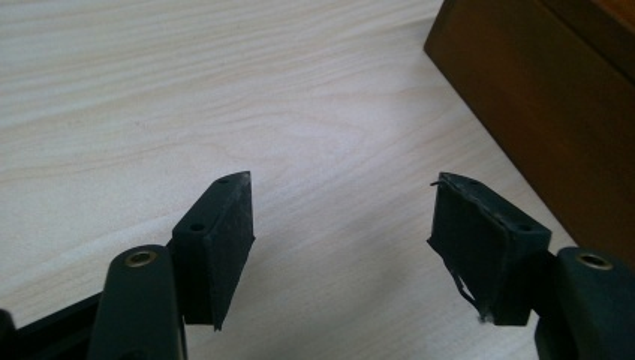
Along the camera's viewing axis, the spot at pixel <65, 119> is 0.131 m out.
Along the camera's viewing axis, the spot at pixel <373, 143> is 0.139 m out.
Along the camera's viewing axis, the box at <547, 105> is 0.118 m out.
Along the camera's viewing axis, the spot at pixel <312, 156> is 0.133 m out.
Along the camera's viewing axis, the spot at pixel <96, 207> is 0.115 m out.
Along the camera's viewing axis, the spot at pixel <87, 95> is 0.138 m out.
